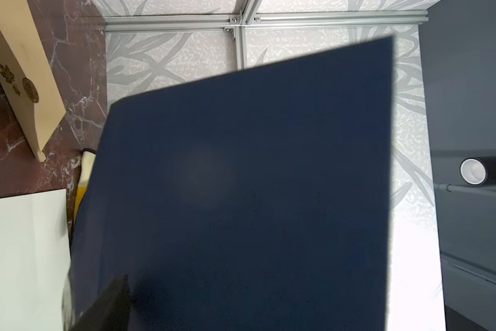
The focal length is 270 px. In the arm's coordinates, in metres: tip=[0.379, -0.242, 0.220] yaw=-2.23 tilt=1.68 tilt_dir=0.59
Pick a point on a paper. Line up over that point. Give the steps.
Paper: pixel (20, 225)
Where the gripper would land: (159, 293)
Offset right in the image ≈ -0.146 m
Offset up in the image ≈ 0.189 m
Image right, in the arm's axes = (cos(yaw), sin(yaw)) = (cos(-2.23), sin(-2.23)) = (-0.612, -0.790)
Image up, in the arm's axes = (-sin(yaw), cos(yaw)) = (0.790, -0.612)
Move = offset right · image right + offset up · image up = -0.146 · (-0.612, -0.790) + 0.189 · (0.790, -0.612) = (0.239, 0.000) m
New position = tip + move = (0.379, -0.242) + (0.239, 0.000) = (0.618, -0.242) m
Distance to move = √(0.239² + 0.000²) = 0.239 m
Lined up to begin with (within 0.02 m)? 0.239 ≥ 0.02, so no
